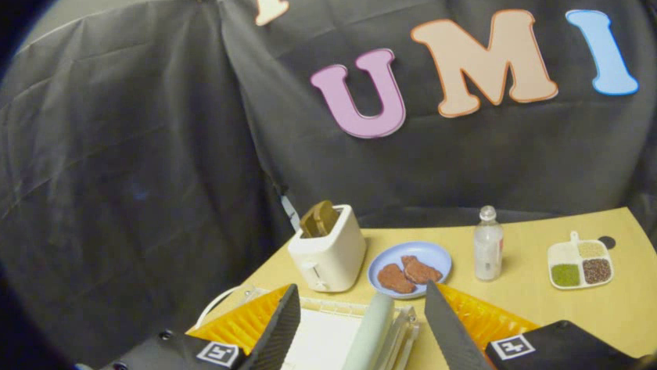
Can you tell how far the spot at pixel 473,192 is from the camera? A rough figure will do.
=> 74 cm
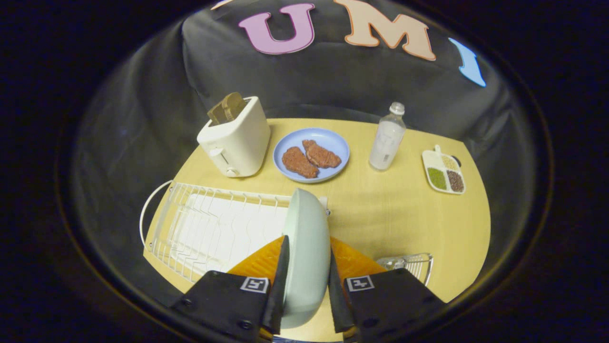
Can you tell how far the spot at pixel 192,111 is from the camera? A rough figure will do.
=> 61 cm
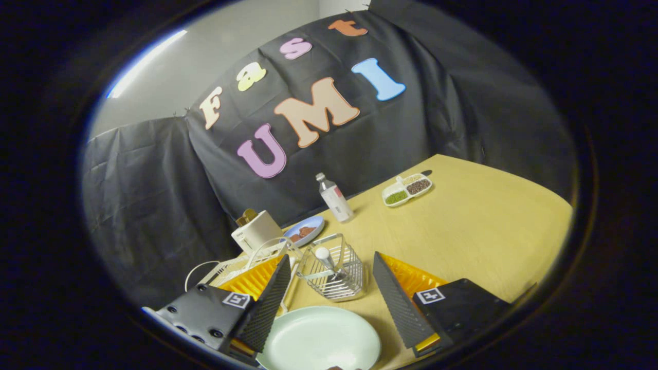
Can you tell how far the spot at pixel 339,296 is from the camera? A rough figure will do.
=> 21 cm
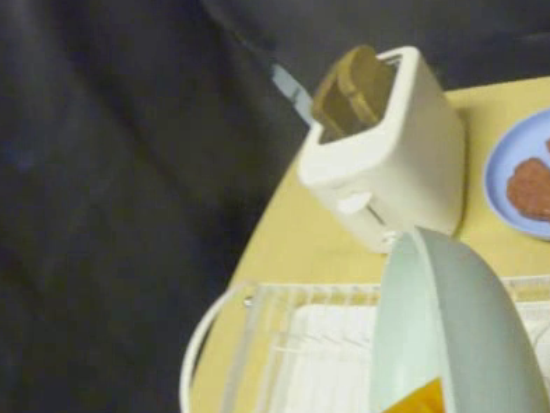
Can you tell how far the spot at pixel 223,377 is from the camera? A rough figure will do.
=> 63 cm
